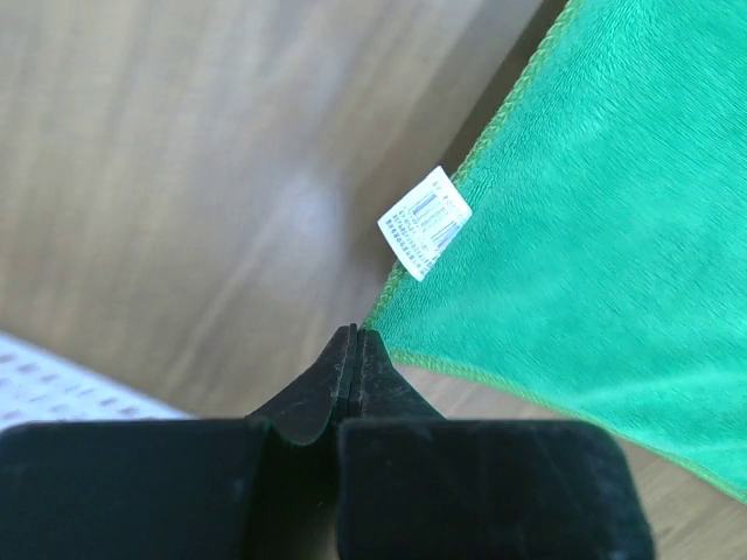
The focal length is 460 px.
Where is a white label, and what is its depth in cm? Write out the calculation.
Pixel: (421, 224)
Endpoints: (396, 253), (459, 194)
Size in pixels = sqrt((459 - 396)**2 + (253 - 194)**2) = 86 px
Actual size ~ 2.7 cm
Depth = focal length * actual size / size in pixels = 460 * 2.7 / 86 = 14.4 cm
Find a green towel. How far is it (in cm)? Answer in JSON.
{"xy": [587, 294], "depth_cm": 18.5}
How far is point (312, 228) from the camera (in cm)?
17.9
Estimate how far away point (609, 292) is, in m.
0.185
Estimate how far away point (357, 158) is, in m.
0.167
